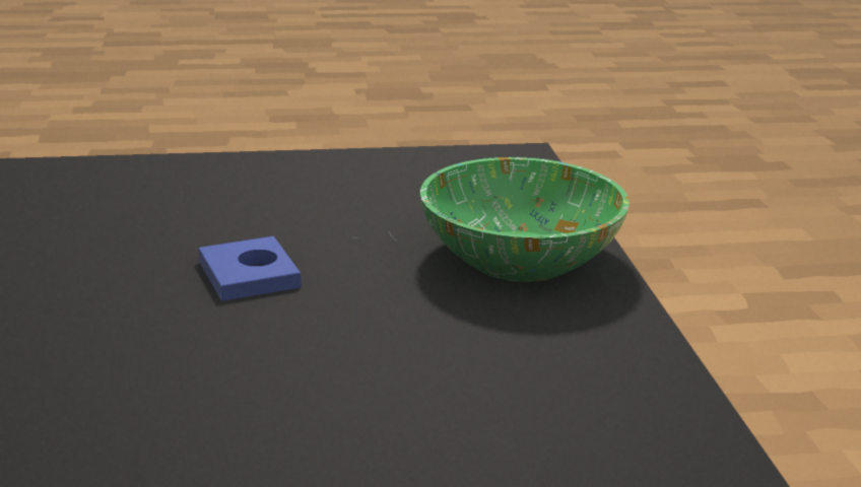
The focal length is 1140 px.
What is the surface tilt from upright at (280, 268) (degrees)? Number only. 90
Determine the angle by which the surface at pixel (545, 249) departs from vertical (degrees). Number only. 17
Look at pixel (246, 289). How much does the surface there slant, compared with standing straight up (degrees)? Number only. 0
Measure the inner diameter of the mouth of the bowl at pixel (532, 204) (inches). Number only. 5.4
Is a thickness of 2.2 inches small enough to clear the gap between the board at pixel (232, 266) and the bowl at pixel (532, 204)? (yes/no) Yes
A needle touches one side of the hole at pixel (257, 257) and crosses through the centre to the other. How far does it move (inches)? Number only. 1.1
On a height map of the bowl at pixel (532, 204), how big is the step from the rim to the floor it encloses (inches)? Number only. 1.8
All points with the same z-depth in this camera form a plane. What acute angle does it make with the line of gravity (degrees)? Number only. 25
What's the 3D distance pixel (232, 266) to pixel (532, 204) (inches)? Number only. 9.2
